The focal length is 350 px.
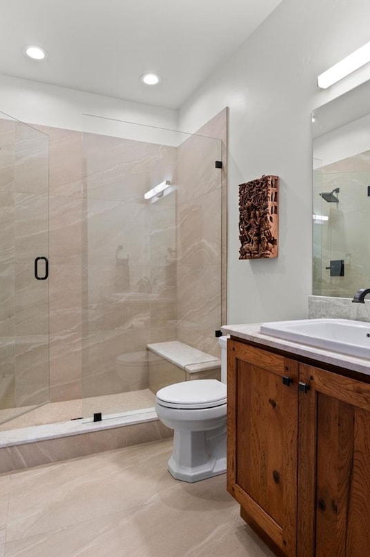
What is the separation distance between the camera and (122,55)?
2537mm

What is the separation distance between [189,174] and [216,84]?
73cm

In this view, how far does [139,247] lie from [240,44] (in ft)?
5.35

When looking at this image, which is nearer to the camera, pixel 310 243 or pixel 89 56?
pixel 310 243

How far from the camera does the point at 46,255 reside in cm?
287

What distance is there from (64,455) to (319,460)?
163 cm

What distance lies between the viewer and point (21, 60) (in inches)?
100

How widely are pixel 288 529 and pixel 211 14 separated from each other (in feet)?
8.70

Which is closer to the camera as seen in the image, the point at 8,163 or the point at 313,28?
the point at 313,28

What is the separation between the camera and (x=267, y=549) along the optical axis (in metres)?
1.53

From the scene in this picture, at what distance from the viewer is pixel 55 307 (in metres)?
2.95

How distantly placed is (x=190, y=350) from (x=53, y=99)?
2437 millimetres

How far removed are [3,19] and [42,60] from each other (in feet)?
1.50

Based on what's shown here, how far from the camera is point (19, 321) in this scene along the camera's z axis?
2.69m

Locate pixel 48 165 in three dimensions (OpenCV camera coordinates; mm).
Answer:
(-1147, -952, 2881)

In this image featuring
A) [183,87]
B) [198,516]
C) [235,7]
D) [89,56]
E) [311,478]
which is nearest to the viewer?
[311,478]

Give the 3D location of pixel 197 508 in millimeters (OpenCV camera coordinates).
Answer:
(59, 1100, 1777)

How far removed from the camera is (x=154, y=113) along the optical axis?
11.0 ft

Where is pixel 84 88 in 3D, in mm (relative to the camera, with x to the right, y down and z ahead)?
(-892, -1679, 2999)

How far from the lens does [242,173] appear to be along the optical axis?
8.24 feet

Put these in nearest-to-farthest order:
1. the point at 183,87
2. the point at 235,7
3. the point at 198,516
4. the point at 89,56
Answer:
the point at 198,516
the point at 235,7
the point at 89,56
the point at 183,87

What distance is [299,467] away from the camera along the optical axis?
123 cm

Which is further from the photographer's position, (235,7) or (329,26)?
(235,7)
